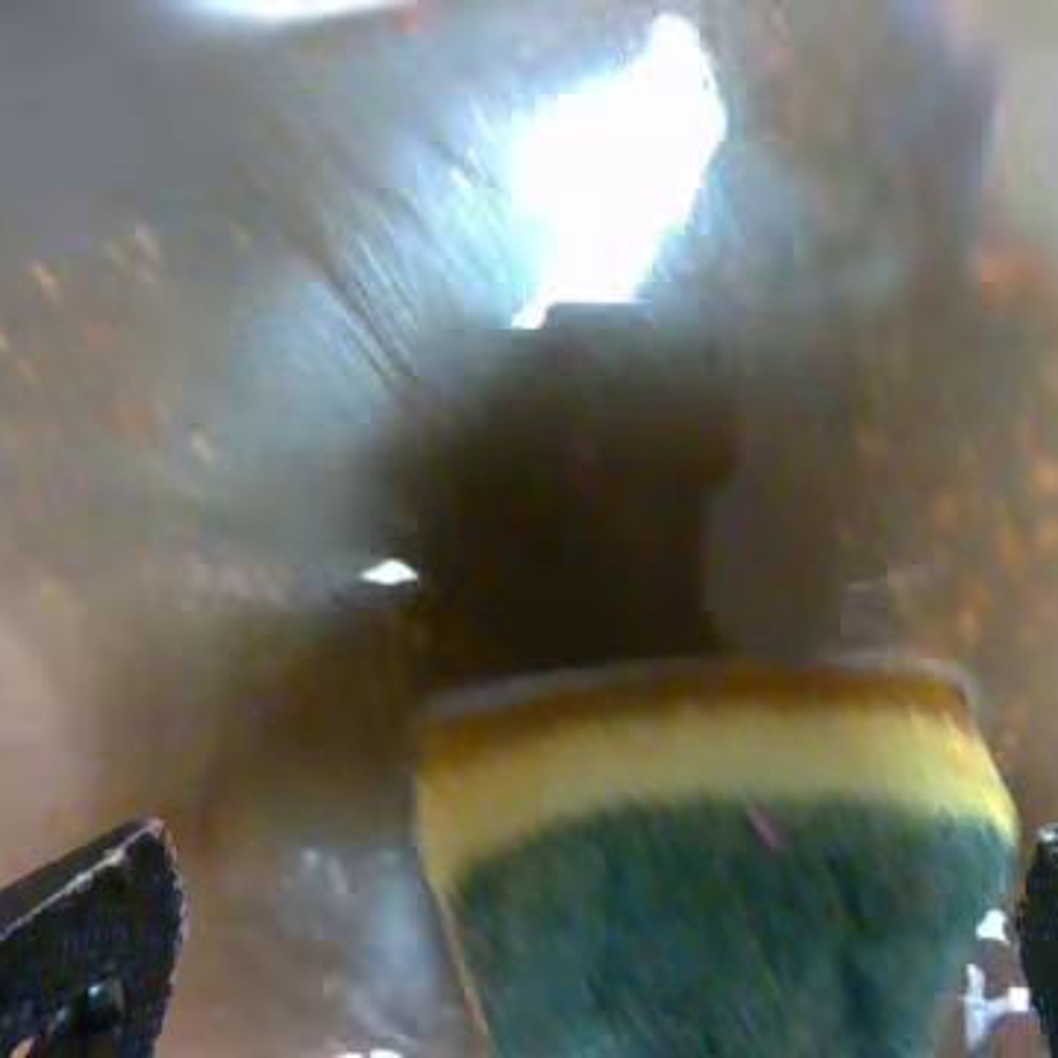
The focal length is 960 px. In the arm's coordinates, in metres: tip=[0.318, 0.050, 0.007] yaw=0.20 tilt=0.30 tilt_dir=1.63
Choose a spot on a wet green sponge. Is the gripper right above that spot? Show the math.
Wet green sponge: pixel (718, 833)
Spot straight below the gripper: (595, 875)
Offset right in the picture ≈ 0.011 m
Offset up in the picture ≈ 0.007 m
Picture right, in the arm's axes = (cos(yaw), sin(yaw)) = (cos(0.20), sin(0.20)) = (0.980, 0.199)
Picture up, in the arm's axes = (-sin(yaw), cos(yaw)) = (-0.199, 0.980)
Move = offset right × picture right + offset up × picture up = 0.011 × (0.980, 0.199) + 0.007 × (-0.199, 0.980) = (0.009, 0.009) m
Target = tip + move = (0.318, 0.050) + (0.009, 0.009) = (0.327, 0.059) m
Length of the move = √(0.009² + 0.009²) = 0.013 m
Lined up (within 0.02 m)? 0.013 < 0.02, so yes
